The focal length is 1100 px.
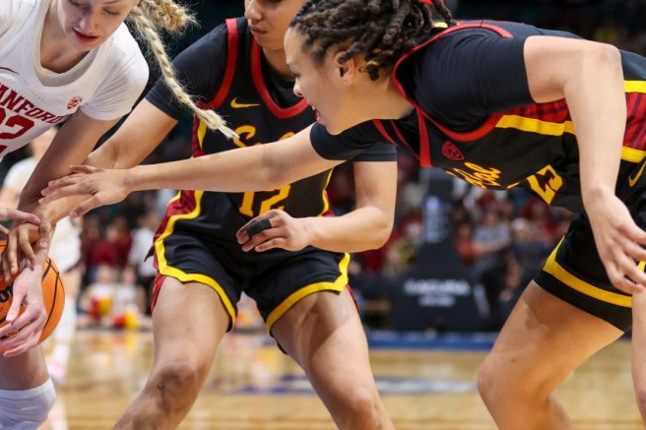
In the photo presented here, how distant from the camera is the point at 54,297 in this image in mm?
3375

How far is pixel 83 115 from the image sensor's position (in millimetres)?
3483

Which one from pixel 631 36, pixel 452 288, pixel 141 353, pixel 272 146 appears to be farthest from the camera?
pixel 631 36

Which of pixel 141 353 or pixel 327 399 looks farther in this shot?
pixel 141 353

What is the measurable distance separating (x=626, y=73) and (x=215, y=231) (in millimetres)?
1535

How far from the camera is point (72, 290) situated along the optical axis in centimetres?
871

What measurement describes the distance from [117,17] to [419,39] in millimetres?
895

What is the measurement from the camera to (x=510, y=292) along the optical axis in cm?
1197

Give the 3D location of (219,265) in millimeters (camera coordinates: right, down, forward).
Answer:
(-351, 170, 3716)

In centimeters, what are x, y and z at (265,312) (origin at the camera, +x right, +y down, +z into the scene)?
(-20, 33, 379)

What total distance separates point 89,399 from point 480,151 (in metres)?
4.91

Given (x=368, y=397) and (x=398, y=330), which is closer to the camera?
(x=368, y=397)

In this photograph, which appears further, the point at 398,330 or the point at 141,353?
the point at 398,330

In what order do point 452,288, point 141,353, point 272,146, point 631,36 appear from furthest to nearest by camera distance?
point 631,36 > point 452,288 > point 141,353 > point 272,146

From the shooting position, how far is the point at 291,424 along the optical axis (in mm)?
6217

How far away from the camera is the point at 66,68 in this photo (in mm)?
3328

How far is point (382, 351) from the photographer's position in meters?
10.4

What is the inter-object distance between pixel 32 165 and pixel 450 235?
507cm

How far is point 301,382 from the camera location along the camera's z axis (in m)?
8.24

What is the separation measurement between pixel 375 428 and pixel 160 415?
0.66m

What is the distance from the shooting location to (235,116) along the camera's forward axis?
3.76 meters

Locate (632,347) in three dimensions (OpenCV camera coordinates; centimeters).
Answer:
(71, 31, 256)

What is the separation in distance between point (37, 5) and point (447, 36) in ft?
4.05
